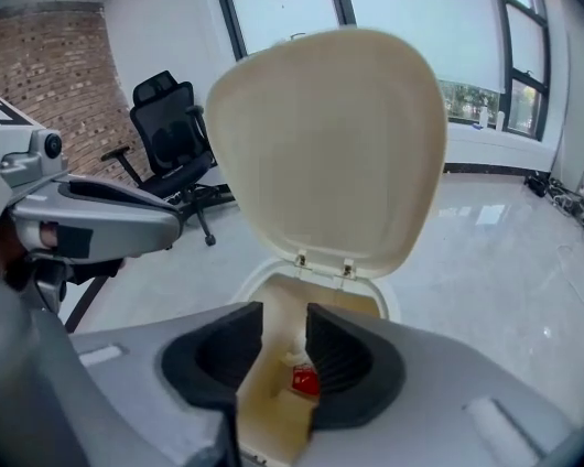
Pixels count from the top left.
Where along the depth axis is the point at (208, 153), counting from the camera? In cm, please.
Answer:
96 centimeters.
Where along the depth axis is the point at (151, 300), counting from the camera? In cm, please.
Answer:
72 centimeters.
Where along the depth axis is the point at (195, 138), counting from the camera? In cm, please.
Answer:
99 centimeters.
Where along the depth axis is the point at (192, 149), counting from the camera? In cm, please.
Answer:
102 centimeters.
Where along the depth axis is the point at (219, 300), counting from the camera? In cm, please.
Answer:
70 centimeters.
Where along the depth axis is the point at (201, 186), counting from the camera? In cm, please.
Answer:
122 centimeters.
